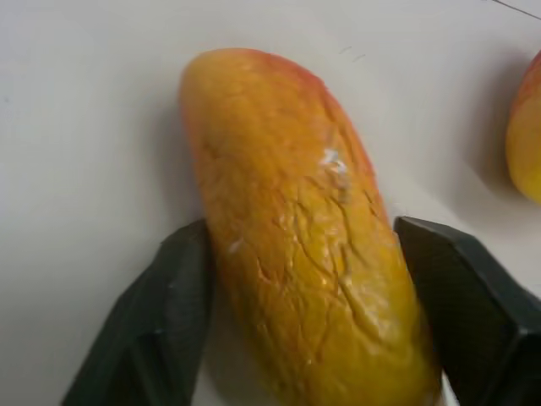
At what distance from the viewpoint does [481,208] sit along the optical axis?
0.125 metres

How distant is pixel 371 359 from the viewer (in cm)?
6.1

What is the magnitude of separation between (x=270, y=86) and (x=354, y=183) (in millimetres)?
29

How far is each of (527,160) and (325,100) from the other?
0.083 meters

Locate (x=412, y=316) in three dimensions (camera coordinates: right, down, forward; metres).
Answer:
(0.029, 0.023, 0.067)

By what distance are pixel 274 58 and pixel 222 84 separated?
16 millimetres

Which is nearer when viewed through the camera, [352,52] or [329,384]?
[329,384]

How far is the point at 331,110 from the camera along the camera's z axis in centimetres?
7.8

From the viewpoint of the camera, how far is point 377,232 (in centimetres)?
6.9

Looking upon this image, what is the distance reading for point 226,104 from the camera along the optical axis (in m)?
0.076

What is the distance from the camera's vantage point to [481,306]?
6.1 centimetres

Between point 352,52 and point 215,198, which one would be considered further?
point 352,52

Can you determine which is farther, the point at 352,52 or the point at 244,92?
the point at 352,52

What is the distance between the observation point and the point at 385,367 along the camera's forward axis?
6.1 cm

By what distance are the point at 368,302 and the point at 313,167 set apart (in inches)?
1.13

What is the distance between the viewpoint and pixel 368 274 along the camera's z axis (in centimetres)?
6.5

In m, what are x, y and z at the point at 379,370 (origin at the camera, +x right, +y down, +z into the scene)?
(0.020, 0.031, 0.061)

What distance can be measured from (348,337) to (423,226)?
0.121 feet

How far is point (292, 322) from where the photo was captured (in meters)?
0.064

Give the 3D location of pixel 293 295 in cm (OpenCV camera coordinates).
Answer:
(0.4, 1.7, 6.4)

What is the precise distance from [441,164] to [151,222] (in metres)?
0.105
